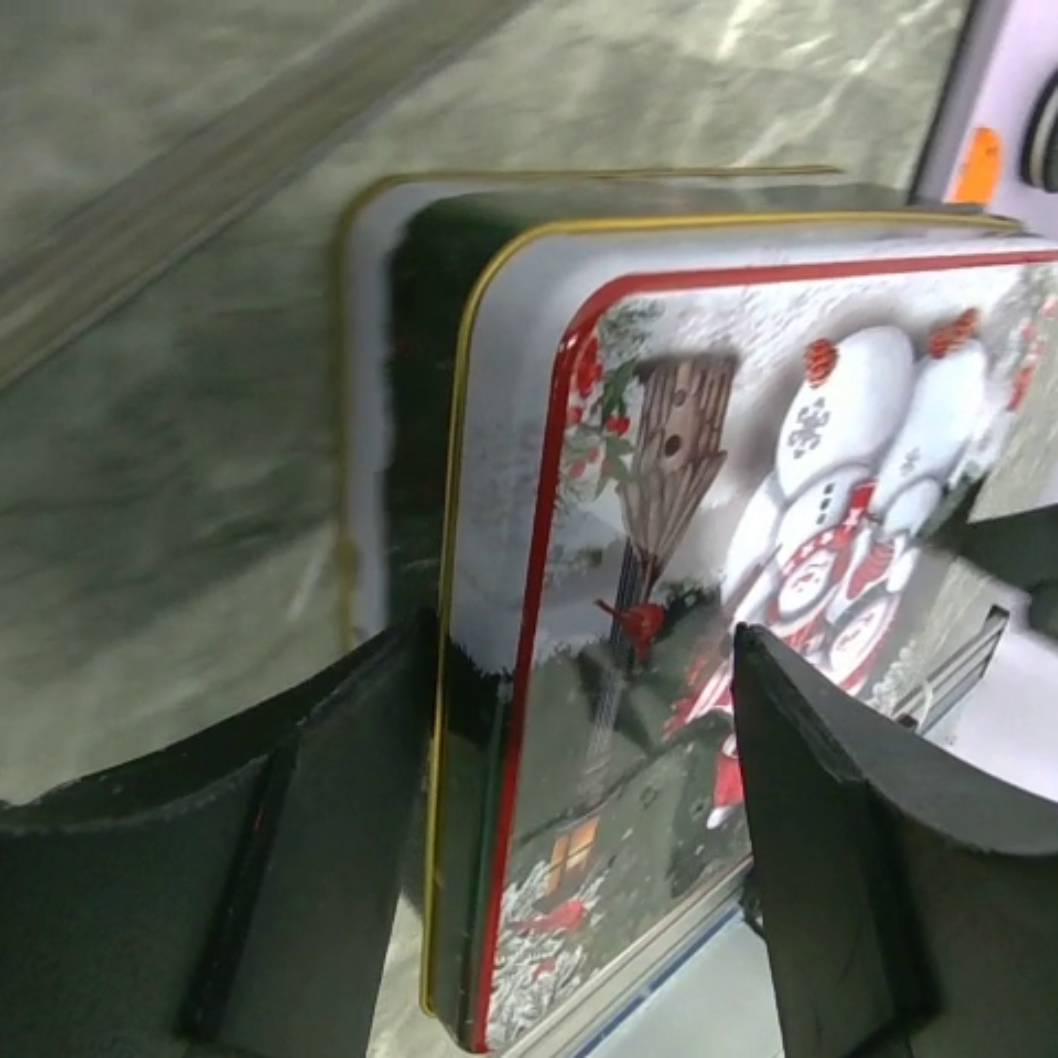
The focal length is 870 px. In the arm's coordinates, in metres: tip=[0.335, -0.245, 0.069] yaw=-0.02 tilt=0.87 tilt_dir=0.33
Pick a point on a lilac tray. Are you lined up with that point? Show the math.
Lilac tray: at (1015, 38)
Spot straight below the gripper: (584, 637)
Gap right in the picture: about 0.249 m
Gap up in the picture: about 0.072 m
Picture right, in the arm's axes = (cos(yaw), sin(yaw)) = (cos(-0.02), sin(-0.02)) = (1.000, -0.020)
Picture up, in the arm's axes = (-sin(yaw), cos(yaw)) = (0.020, 1.000)
Move = gap right * picture right + gap up * picture up = 0.249 * (1.000, -0.020) + 0.072 * (0.020, 1.000) = (0.250, 0.067) m
Goal = tip + move = (0.335, -0.245) + (0.250, 0.067) = (0.585, -0.178) m
Length of the move = sqrt(0.250^2 + 0.067^2) = 0.259 m
Lined up (within 0.02 m)? 0.259 >= 0.02, so no
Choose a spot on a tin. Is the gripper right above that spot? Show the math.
Tin: at (706, 397)
Spot straight below the gripper: (584, 637)
Gap right in the picture: about 0.013 m
Gap up in the picture: about 0.044 m
Picture right, in the arm's axes = (cos(yaw), sin(yaw)) = (cos(-0.02), sin(-0.02)) = (1.000, -0.020)
Picture up, in the arm's axes = (-sin(yaw), cos(yaw)) = (0.020, 1.000)
Move = gap right * picture right + gap up * picture up = 0.013 * (1.000, -0.020) + 0.044 * (0.020, 1.000) = (0.014, 0.044) m
Goal = tip + move = (0.335, -0.245) + (0.014, 0.044) = (0.349, -0.201) m
Length of the move = sqrt(0.014^2 + 0.044^2) = 0.046 m
Lined up (within 0.02 m)? 0.046 >= 0.02, so no
